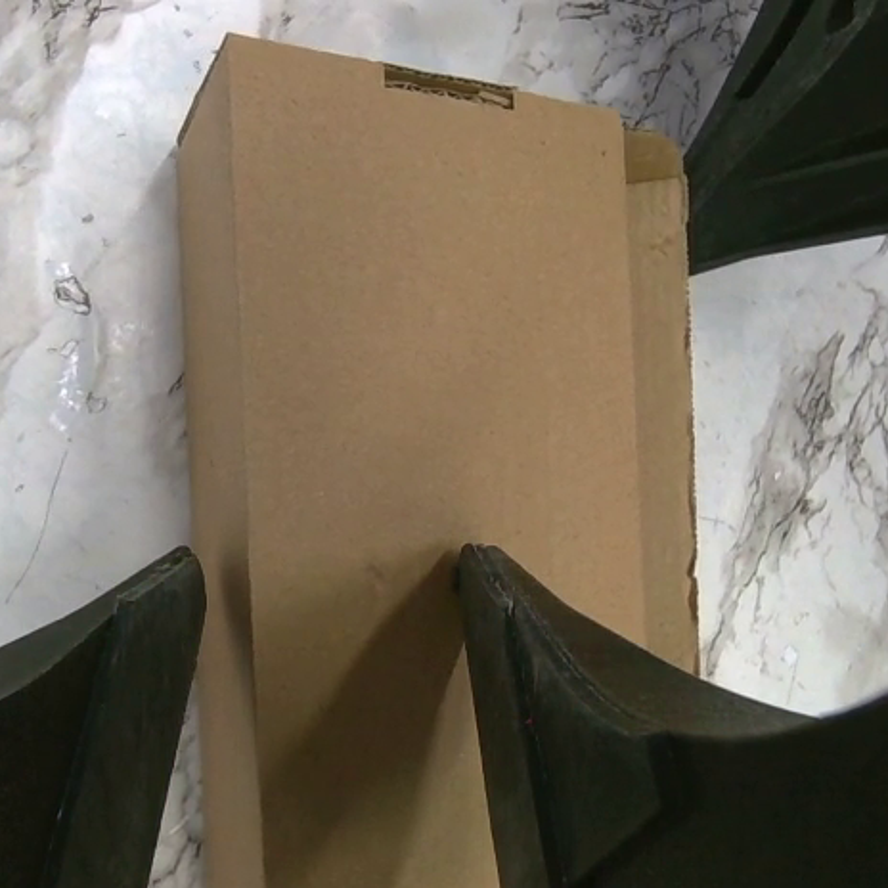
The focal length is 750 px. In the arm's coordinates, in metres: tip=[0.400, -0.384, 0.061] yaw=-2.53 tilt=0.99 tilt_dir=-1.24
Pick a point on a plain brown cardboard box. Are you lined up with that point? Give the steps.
Plain brown cardboard box: pixel (433, 282)
Spot straight below the gripper: (330, 562)
Gap right in the picture ≈ 0.016 m
Gap up in the picture ≈ 0.055 m
Picture right, in the arm's axes = (cos(yaw), sin(yaw)) = (cos(-2.53), sin(-2.53)) = (-0.819, -0.574)
Picture up, in the arm's axes = (-sin(yaw), cos(yaw)) = (0.574, -0.819)
Move = gap right × picture right + gap up × picture up = 0.016 × (-0.819, -0.574) + 0.055 × (0.574, -0.819) = (0.018, -0.054) m
New position = tip + move = (0.400, -0.384) + (0.018, -0.054) = (0.418, -0.438) m
Length of the move = √(0.018² + (-0.054)²) = 0.057 m
Lined up (within 0.02 m)? 0.057 ≥ 0.02, so no
